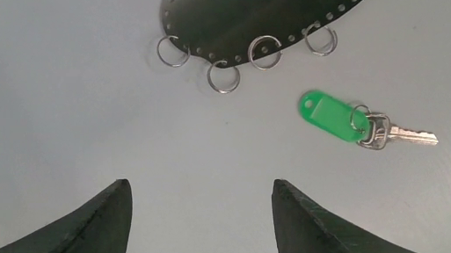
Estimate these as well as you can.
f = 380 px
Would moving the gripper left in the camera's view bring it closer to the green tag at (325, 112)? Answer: no
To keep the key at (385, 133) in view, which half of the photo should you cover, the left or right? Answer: left
